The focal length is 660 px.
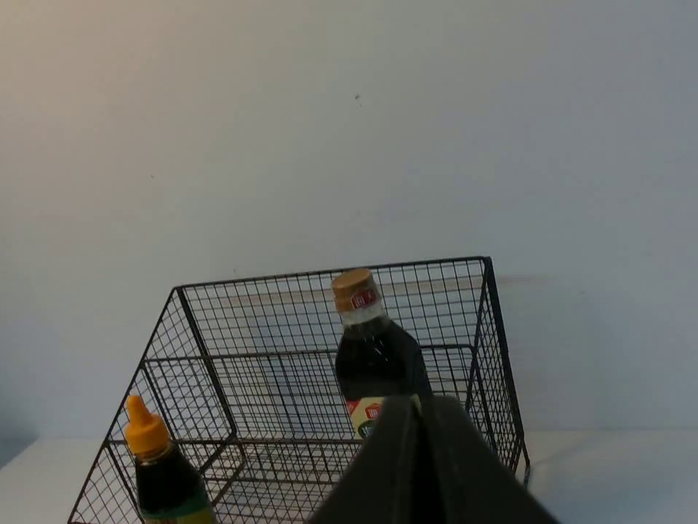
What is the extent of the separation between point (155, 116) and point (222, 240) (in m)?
0.15

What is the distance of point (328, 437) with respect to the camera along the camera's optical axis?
827mm

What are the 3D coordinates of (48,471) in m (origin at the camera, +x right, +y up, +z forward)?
(-0.436, -0.305, 0.995)

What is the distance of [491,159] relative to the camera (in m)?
0.62

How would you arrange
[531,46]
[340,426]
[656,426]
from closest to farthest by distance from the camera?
[531,46] → [656,426] → [340,426]

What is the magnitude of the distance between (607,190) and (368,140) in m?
0.23

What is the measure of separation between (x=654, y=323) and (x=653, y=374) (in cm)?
6.1

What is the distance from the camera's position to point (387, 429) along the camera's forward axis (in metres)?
0.10

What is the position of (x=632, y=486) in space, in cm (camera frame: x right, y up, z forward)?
(27.6, -21.9, 62.3)

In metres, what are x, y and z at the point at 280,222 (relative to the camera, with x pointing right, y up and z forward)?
(-0.075, 0.043, 0.733)

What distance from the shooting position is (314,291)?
0.75 metres

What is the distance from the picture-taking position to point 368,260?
2.348ft

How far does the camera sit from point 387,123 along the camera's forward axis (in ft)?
2.11

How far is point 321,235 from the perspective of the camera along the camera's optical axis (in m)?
0.72

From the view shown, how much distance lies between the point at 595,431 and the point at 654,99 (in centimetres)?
36.3

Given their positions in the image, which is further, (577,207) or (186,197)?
(186,197)

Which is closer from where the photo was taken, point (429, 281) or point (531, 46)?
point (531, 46)

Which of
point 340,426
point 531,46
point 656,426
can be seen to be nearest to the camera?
point 531,46

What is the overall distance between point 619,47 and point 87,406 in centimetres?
84.4

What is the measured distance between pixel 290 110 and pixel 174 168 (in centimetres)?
16.2

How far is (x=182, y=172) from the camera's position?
74.9cm

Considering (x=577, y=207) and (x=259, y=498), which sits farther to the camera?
(x=259, y=498)

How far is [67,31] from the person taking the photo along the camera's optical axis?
0.73 metres
